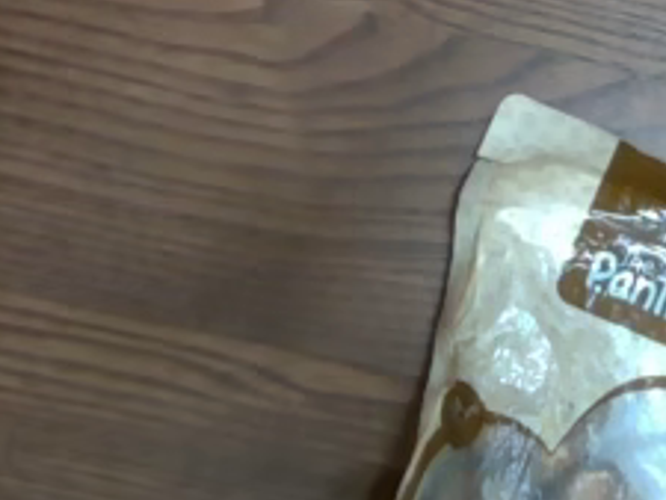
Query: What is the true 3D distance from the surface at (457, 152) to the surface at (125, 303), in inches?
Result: approximately 5 inches
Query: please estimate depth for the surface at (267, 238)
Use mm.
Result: approximately 356 millimeters
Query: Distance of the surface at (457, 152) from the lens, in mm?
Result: approximately 346 millimeters
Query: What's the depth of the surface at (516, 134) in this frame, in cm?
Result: approximately 34 centimeters
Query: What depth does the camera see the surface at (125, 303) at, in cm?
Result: approximately 36 centimeters
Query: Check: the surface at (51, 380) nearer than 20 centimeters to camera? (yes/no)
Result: no
